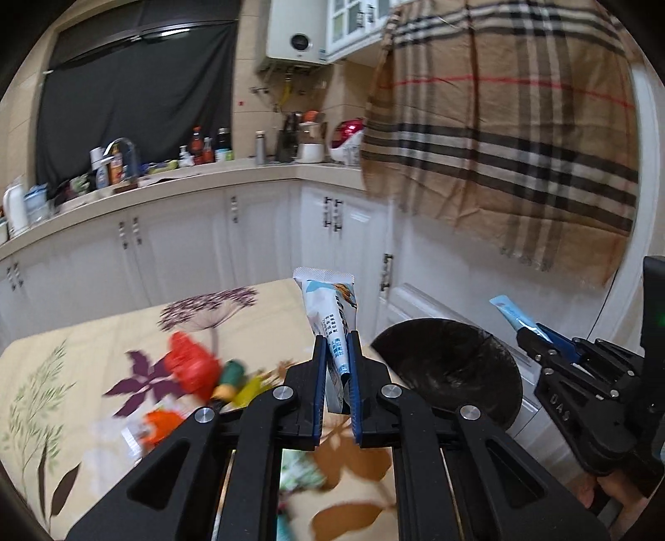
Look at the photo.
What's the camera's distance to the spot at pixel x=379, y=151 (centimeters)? ~57 centimeters
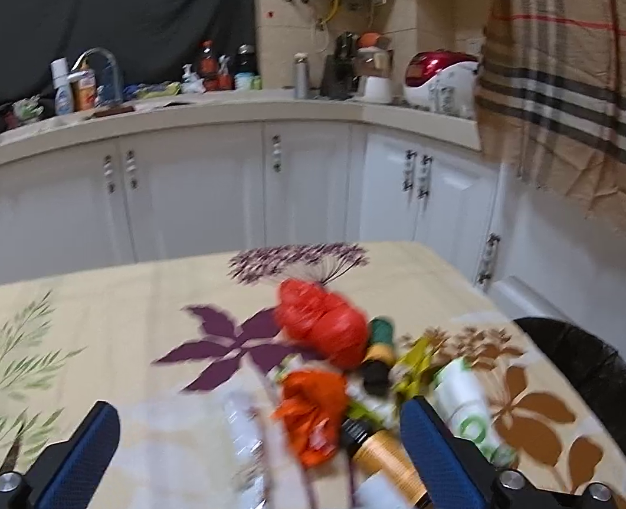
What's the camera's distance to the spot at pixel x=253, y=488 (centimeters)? ~17 centimeters
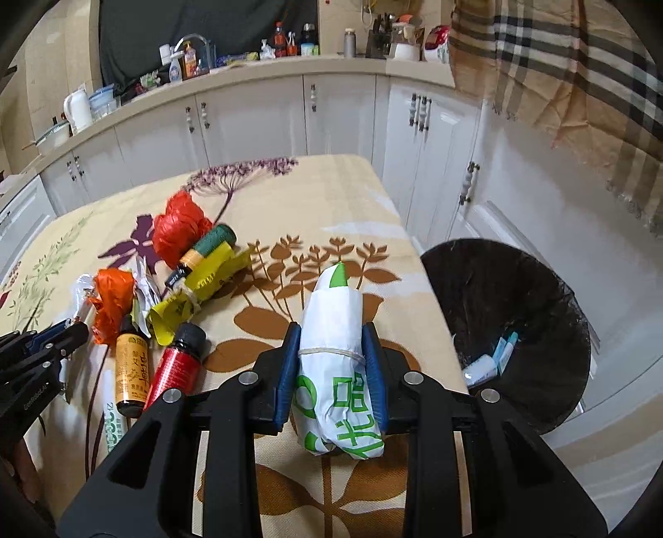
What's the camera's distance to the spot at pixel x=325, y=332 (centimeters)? ~10 centimeters
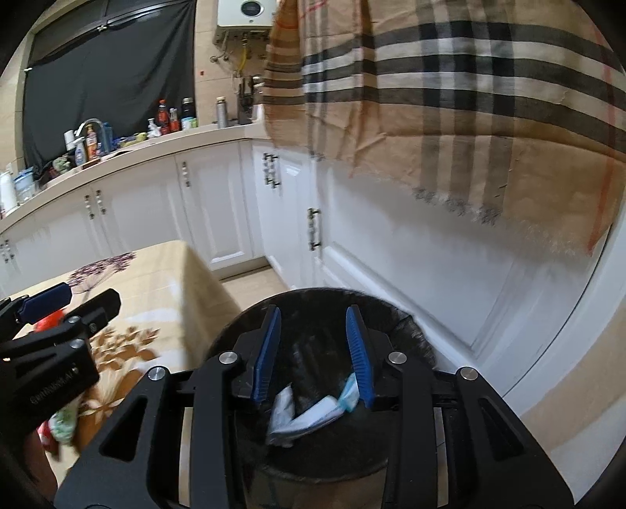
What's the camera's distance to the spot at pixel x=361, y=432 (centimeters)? ~22 centimeters
